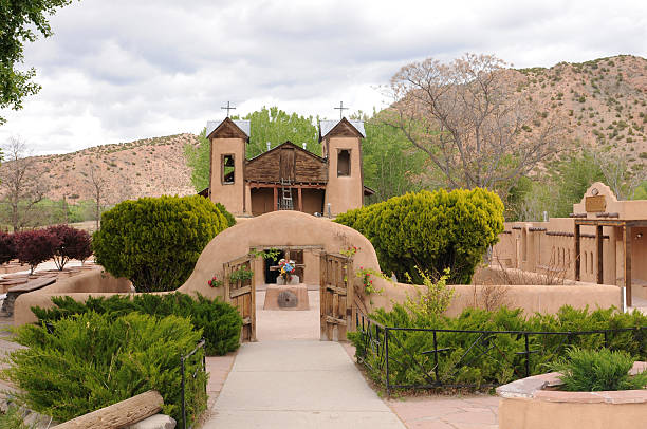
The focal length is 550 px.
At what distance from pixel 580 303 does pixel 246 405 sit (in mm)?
8658

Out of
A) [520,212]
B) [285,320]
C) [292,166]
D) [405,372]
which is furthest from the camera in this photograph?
[520,212]

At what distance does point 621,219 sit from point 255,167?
19.5 m

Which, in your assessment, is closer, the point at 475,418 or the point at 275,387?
the point at 475,418

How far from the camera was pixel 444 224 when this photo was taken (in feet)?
47.1

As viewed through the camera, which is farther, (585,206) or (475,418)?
(585,206)

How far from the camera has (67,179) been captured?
76.2m

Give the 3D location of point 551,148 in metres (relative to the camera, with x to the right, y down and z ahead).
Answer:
(12.03, -3.49, 29.09)

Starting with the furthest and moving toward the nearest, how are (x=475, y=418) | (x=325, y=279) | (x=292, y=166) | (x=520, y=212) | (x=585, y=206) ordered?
(x=520, y=212), (x=292, y=166), (x=585, y=206), (x=325, y=279), (x=475, y=418)

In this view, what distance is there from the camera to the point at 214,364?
36.8 ft

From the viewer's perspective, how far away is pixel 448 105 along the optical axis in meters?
29.5

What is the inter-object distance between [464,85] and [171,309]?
73.1ft

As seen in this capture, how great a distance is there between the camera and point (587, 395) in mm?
5883

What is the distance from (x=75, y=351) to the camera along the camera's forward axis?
286 inches

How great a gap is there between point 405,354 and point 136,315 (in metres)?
4.37

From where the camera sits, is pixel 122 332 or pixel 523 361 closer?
pixel 122 332

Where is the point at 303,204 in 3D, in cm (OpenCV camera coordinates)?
(-123, -63, 3472)

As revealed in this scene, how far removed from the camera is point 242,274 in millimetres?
13234

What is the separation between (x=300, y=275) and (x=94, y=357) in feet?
67.3

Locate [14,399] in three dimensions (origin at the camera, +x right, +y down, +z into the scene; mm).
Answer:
(-3932, 2359, 7004)

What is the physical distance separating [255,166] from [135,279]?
1680 cm

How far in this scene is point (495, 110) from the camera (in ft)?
98.4

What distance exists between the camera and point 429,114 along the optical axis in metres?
30.4
